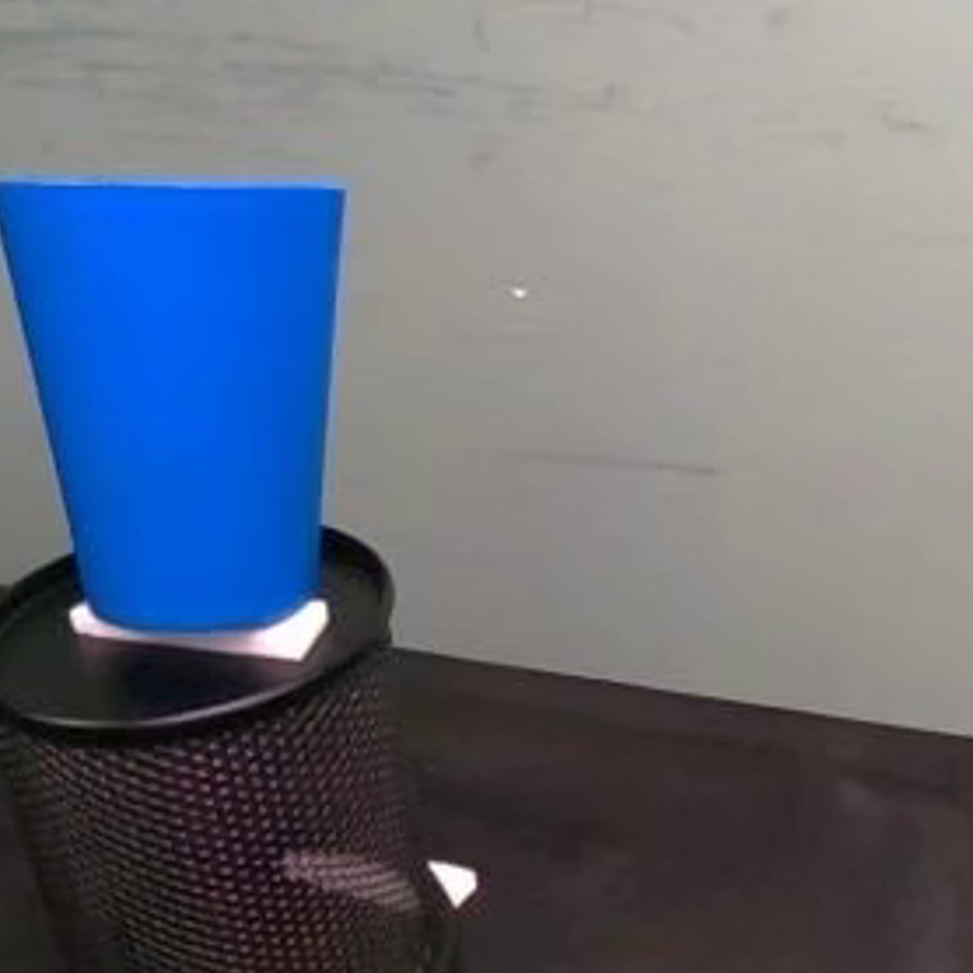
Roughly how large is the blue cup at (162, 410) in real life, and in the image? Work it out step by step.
Actual size ≈ 8.0 cm
Edges: (159, 628), (166, 183)
Size in the image = √((166 − 159)² + (628 − 183)²) = 445 px
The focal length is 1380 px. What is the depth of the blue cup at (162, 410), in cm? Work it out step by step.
Distance = focal length × actual size ÷ size in the image = 1380 × 8.0 ÷ 445 = 24.8 cm
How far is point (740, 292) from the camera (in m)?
0.690
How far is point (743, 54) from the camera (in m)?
0.640
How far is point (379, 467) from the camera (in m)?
0.793
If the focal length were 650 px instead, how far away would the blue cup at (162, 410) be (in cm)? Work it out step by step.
Distance = focal length × actual size ÷ size in the image = 650 × 8.0 ÷ 445 = 11.7 cm
